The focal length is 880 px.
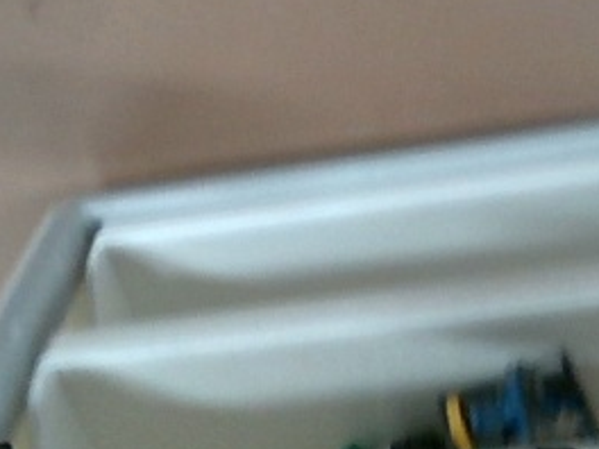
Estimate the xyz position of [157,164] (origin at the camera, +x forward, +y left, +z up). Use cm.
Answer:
(33.5, 5.4, 2.3)

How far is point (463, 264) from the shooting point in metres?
0.318

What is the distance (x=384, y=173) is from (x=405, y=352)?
0.253ft

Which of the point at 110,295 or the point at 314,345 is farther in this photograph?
the point at 110,295

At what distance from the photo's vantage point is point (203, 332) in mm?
263

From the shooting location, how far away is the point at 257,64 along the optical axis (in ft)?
1.014

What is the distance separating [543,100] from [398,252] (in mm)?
75

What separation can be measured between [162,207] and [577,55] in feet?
0.517

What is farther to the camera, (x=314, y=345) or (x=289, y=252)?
(x=289, y=252)

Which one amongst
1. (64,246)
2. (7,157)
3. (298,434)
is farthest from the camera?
(7,157)

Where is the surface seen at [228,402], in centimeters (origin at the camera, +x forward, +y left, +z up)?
(27.3, 2.2, -5.4)

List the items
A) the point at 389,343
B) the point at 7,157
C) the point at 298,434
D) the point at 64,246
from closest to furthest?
the point at 389,343
the point at 298,434
the point at 64,246
the point at 7,157

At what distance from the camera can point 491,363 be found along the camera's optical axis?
25.8 cm

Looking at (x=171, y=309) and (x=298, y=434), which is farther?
(x=171, y=309)

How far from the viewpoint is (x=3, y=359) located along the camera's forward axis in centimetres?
26.2

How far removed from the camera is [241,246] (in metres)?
0.321

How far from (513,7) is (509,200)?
66 mm

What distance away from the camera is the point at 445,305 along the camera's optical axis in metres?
0.251

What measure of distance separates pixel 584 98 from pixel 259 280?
134 mm

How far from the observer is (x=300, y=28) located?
0.985ft

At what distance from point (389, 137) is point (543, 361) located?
10.4cm

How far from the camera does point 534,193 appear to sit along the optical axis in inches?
11.87

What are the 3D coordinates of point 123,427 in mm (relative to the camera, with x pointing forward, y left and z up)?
(278, 54, -62)
